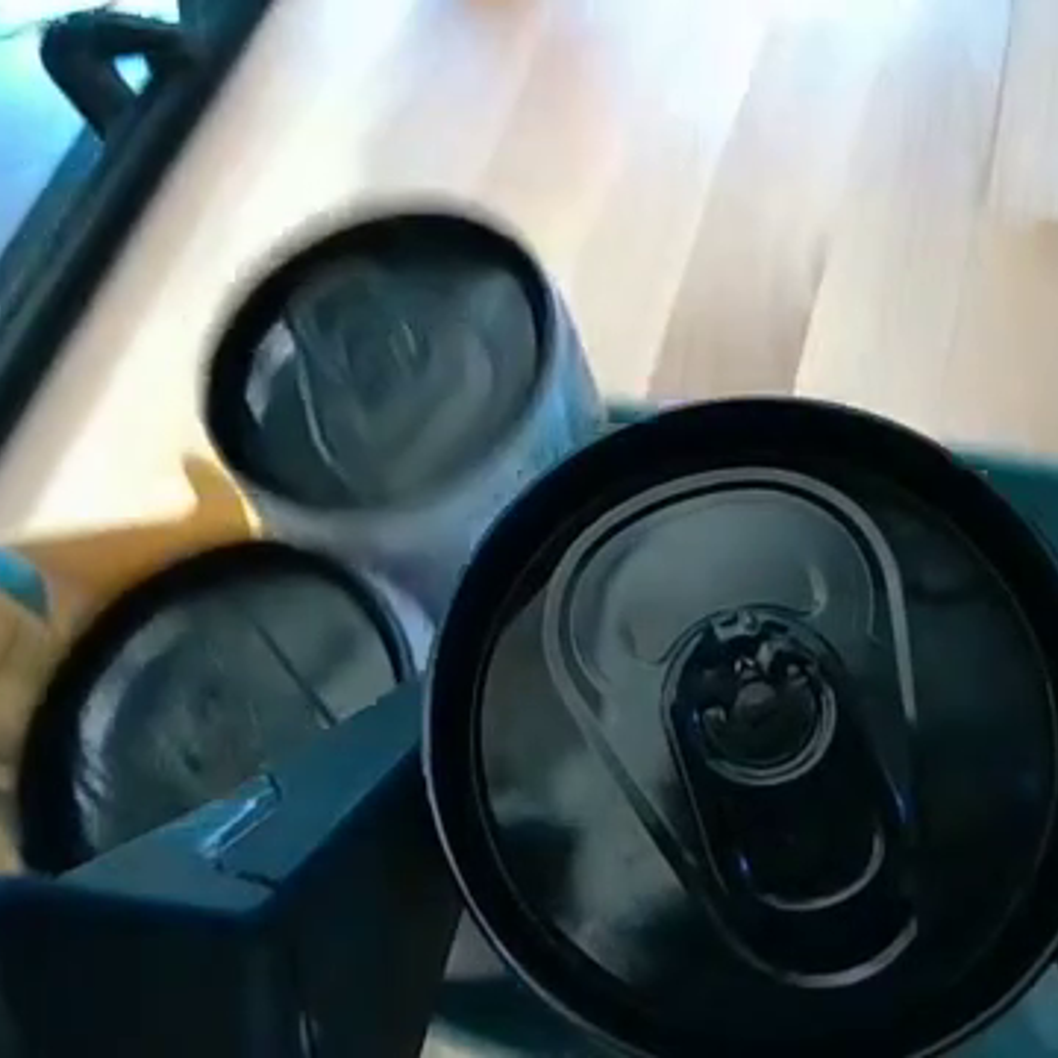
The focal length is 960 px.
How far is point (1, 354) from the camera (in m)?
0.365
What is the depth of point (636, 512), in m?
0.085
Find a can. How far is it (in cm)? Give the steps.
Location: (398, 380)
Edge pixels: (273, 534), (524, 250)
Apparent span = sqrt((524 - 273)^2 + (534 - 250)^2) = 379 px
Real span ≈ 5.6 cm
Depth = focal length * real span / apparent span = 960 * 5.6 / 379 = 14.2 cm
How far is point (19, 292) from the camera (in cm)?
37.5
